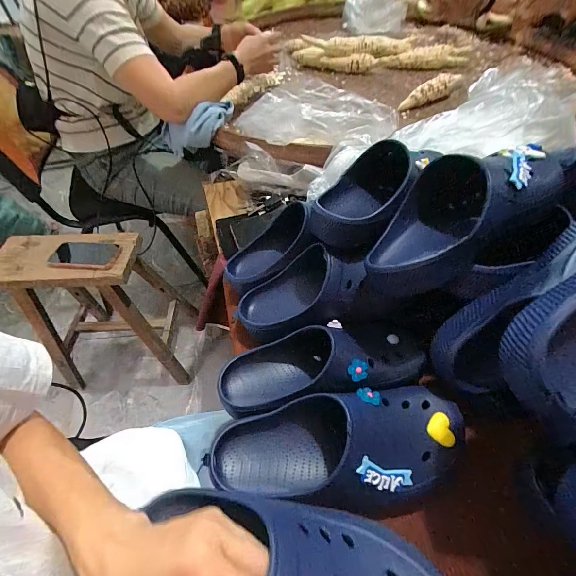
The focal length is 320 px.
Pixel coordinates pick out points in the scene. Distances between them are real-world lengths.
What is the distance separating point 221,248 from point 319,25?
1.460m

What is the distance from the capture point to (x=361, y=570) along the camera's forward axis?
0.215 metres

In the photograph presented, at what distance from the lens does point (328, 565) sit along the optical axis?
0.699 ft

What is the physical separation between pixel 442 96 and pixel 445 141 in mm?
551

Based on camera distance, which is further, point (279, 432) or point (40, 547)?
point (279, 432)

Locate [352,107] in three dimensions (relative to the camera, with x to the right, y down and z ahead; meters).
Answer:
(0.125, -0.351, 0.620)

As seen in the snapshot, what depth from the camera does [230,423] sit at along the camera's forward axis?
356 mm

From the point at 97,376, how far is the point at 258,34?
123.4 centimetres

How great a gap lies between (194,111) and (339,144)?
1.288 feet

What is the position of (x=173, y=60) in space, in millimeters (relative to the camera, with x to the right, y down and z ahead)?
(-435, -859, 1206)

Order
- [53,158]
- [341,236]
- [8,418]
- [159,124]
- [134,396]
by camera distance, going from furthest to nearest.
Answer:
[53,158], [134,396], [159,124], [341,236], [8,418]

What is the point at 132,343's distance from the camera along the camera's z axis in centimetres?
125.8

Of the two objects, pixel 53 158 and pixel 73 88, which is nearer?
pixel 73 88

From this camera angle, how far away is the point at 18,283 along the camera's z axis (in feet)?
2.600

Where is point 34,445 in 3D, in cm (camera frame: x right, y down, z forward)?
(-23.4, 14.5, 29.4)

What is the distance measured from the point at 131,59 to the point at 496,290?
2.864 ft

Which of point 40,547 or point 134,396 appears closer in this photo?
point 40,547

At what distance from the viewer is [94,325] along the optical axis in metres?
1.100

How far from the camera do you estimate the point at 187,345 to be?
1227 mm

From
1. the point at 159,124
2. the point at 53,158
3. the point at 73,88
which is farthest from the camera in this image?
the point at 53,158

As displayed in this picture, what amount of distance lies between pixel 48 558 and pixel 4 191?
2.026m

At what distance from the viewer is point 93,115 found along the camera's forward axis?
2.976 feet

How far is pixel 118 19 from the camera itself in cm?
70.6
